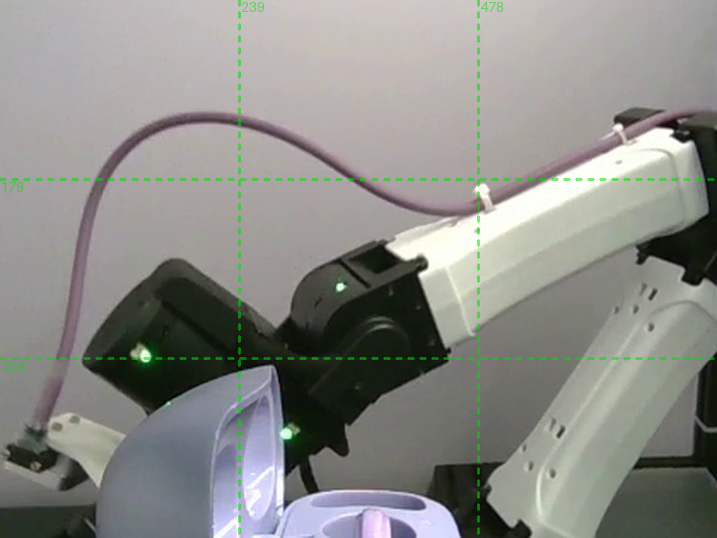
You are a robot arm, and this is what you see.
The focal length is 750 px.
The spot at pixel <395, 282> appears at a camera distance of 37.4 centimetres.
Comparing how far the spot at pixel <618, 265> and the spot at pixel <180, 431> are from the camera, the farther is the spot at pixel <618, 265>.
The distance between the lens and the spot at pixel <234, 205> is 75.6 centimetres.
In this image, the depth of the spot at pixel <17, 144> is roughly 74.6 centimetres.
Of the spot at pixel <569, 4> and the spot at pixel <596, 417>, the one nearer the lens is the spot at pixel <596, 417>.
